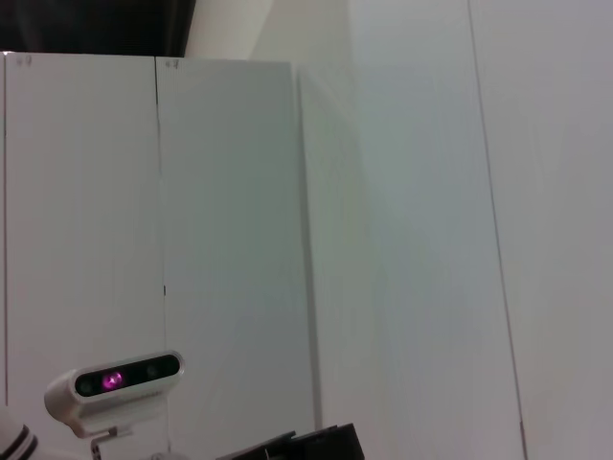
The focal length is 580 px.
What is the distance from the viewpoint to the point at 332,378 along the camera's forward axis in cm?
127.9

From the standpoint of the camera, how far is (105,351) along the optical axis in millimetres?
1276

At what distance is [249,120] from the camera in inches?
53.87

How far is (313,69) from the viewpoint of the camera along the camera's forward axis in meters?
1.274

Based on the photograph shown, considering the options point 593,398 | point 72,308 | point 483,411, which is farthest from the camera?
point 72,308

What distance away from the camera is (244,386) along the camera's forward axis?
1.327 meters

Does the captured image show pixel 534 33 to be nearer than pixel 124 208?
Yes

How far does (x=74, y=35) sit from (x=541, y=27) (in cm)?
425.4

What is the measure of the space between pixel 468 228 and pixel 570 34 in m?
0.270

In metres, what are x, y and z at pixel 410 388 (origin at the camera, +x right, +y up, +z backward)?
(0.159, -0.255, -0.947)

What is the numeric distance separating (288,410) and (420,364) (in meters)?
0.531

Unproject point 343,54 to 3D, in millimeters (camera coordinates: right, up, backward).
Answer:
(58, 341, -1114)

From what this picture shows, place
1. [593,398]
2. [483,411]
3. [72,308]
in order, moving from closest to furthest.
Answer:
[593,398] < [483,411] < [72,308]

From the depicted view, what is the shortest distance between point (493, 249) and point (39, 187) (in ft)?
3.253

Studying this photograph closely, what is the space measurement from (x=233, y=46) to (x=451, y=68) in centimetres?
137.5

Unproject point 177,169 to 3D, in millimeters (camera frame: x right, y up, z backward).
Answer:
(-308, 144, -1324)

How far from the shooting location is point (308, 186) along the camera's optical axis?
1.350 m

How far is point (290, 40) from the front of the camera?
141.7 centimetres

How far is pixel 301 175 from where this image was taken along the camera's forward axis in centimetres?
138.5

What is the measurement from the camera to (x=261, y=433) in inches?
52.43

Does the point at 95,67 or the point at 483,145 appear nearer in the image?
the point at 483,145

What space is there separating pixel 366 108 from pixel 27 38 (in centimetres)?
405.4
